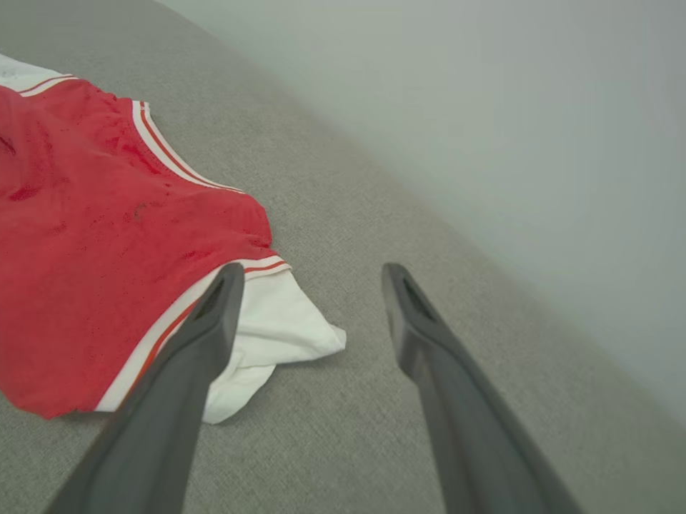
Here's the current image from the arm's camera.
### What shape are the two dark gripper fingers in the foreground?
Long and narrow with rounded tips

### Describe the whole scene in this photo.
A crumpled red and white garment with striped trim lies on a plain grey surface at the left. Two dark gripper fingers reach in from the bottom of the view. A smooth, pale area fills the upper right.

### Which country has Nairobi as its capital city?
Nairobi is the capital city of Kenya.

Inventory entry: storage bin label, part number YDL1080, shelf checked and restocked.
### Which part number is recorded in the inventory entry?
The part number recorded is YDL1080.

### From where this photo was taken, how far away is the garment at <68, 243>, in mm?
185 mm

